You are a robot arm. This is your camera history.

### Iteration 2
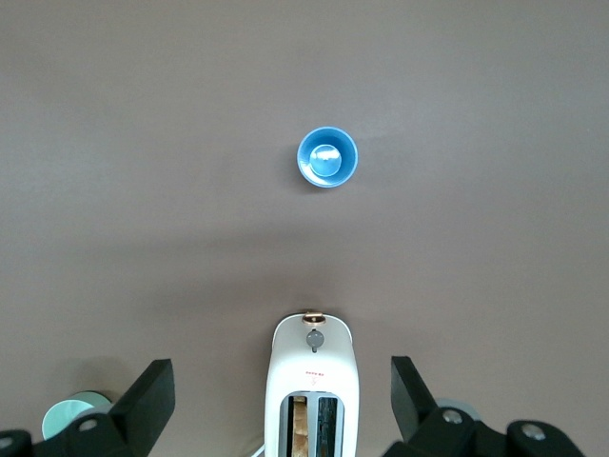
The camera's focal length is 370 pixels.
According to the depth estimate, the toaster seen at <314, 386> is 51.8 centimetres from the camera.

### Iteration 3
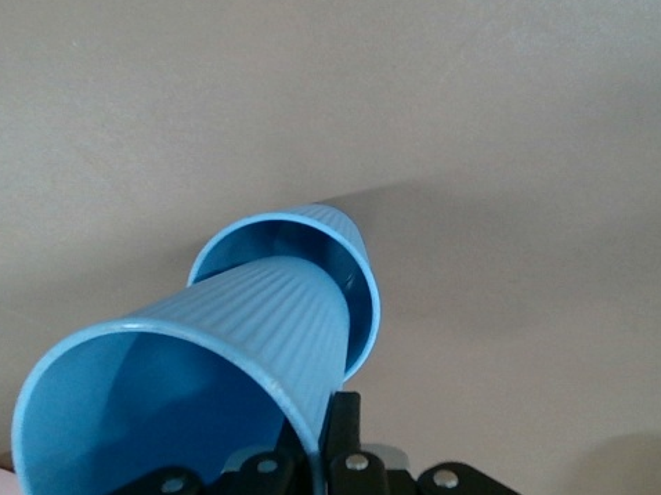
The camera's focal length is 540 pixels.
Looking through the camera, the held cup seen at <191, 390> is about 20.7 centimetres away.
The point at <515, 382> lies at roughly 33.4 centimetres from the camera.
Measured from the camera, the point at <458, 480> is 10.8 centimetres away.
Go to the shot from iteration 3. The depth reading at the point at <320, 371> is 15.3 centimetres.
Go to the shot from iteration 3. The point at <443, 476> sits 11.0 centimetres from the camera.
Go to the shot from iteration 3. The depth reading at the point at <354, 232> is 29.9 centimetres.
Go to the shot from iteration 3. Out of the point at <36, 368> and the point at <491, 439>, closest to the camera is the point at <36, 368>.
